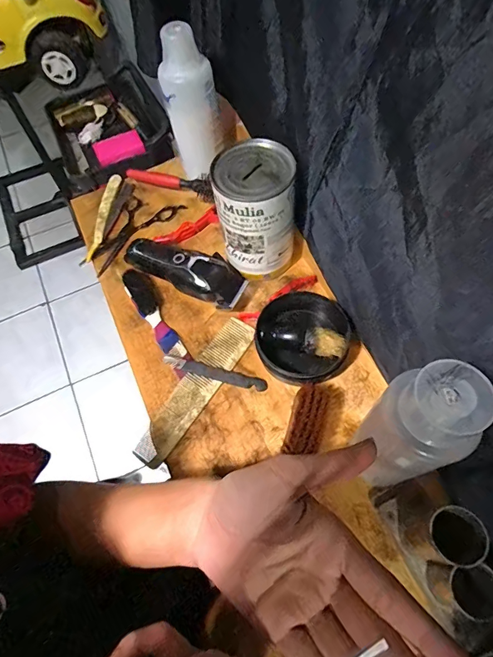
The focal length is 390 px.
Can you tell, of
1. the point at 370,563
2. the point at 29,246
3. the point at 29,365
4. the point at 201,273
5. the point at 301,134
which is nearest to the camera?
the point at 370,563

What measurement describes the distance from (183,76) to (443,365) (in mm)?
426

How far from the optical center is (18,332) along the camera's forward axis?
1.574 meters

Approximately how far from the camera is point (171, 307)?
0.487 metres

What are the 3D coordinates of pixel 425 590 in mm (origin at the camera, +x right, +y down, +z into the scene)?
(151, 221, 330)

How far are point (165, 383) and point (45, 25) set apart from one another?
1287 mm

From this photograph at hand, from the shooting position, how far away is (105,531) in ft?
0.922

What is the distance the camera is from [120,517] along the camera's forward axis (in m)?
0.282

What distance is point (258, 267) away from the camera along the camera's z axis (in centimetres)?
47.0

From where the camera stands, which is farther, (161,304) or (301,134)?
(161,304)

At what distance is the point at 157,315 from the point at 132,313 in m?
0.030

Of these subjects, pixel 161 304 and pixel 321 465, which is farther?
pixel 161 304

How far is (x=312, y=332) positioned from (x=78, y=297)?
1400 mm

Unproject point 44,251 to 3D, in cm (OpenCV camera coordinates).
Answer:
(-87.0, -33.2, 168.8)

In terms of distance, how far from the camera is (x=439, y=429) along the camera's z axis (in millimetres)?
235

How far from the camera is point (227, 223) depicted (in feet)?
1.374

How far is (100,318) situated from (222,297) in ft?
4.145

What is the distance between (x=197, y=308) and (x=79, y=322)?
4.129 feet

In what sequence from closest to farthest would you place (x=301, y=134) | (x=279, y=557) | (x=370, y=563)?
(x=370, y=563) < (x=279, y=557) < (x=301, y=134)

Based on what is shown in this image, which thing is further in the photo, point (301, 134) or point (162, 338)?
point (162, 338)

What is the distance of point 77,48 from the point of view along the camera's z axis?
121.1cm

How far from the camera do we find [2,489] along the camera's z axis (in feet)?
0.919

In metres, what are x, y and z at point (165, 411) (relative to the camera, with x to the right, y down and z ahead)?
(-0.088, 0.089, 0.424)
